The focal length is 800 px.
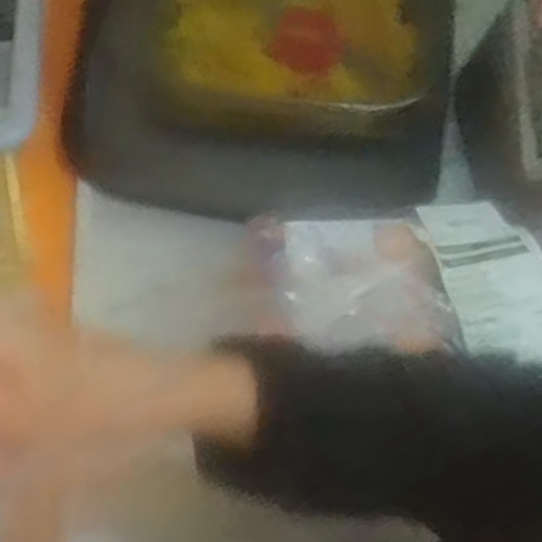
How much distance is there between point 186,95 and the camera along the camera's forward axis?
69.0 centimetres

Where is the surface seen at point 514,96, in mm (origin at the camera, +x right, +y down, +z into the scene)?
(187, -135, 657)

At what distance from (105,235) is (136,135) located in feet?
0.335

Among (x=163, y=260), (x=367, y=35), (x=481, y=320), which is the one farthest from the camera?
(x=367, y=35)

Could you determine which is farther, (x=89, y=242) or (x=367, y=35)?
(x=367, y=35)

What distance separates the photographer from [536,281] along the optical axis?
536 millimetres

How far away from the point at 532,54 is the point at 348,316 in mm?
260

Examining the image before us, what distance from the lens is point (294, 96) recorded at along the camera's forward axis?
67.6 cm

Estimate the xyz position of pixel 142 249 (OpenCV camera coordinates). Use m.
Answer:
(-0.104, -0.017, 0.641)

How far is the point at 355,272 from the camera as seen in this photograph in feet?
1.795

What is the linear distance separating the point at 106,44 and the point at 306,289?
0.991 ft

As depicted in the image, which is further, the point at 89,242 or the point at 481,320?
the point at 89,242

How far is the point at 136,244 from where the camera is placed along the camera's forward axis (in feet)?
2.110

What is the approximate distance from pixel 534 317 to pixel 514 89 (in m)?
0.214

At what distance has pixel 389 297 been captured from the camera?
53.9 centimetres

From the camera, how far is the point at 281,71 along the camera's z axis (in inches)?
27.85

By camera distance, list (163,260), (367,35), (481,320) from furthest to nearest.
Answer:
(367,35) > (163,260) > (481,320)

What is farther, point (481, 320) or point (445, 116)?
point (445, 116)

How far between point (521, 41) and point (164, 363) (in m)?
0.421

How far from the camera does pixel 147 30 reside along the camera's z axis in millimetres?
695

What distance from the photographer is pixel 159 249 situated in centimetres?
63.7

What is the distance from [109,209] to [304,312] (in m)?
0.216

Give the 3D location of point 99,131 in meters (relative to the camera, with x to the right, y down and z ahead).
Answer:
(-0.151, -0.121, 0.696)
